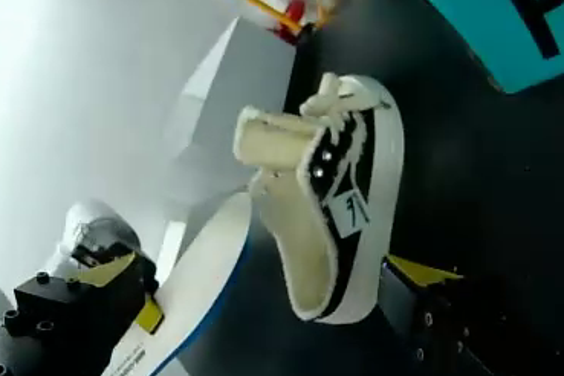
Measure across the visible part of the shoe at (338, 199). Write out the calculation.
Real span ≈ 13.2 cm
Edge pixels: (266, 226), (400, 176)
Span in the image = √((400 - 266)² + (226 - 176)²) = 143 px
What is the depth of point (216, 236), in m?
0.253
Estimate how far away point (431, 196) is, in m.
0.243
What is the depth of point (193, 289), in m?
0.222
